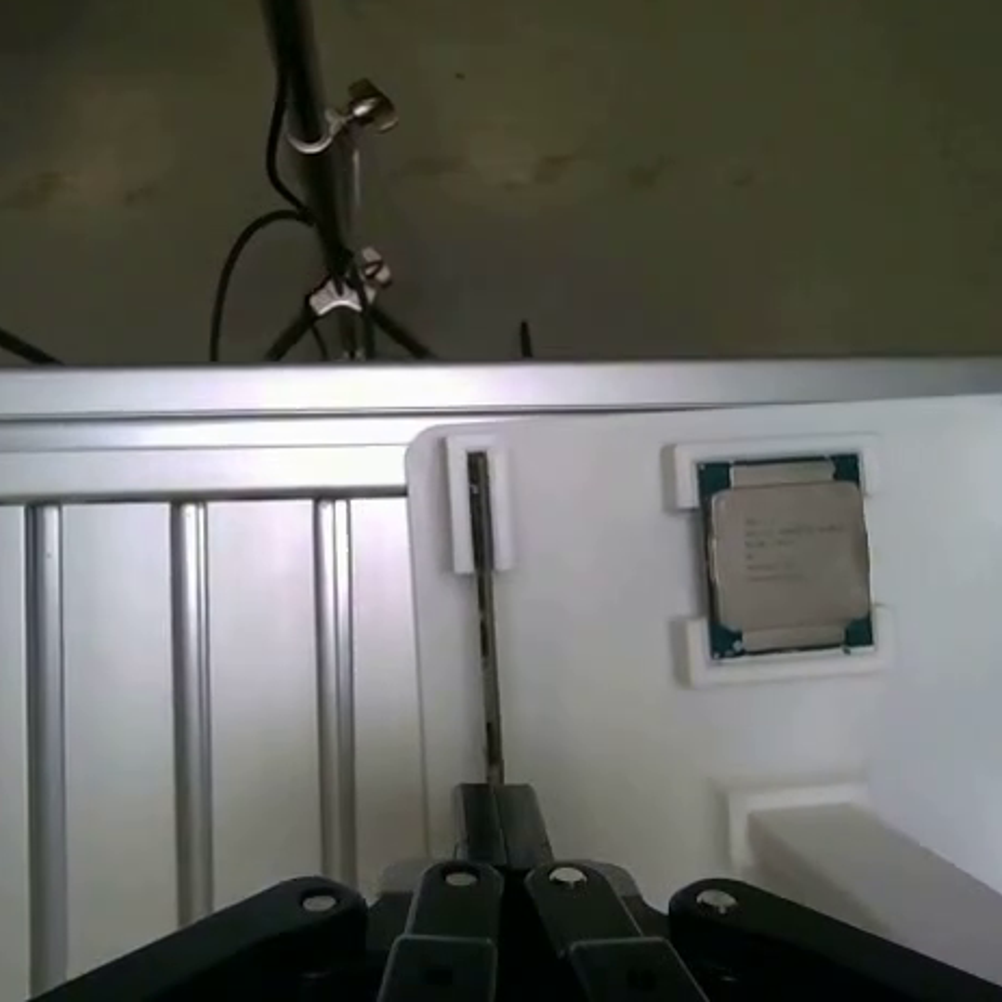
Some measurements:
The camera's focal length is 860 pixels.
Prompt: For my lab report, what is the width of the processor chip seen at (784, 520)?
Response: approximately 1.7 inches

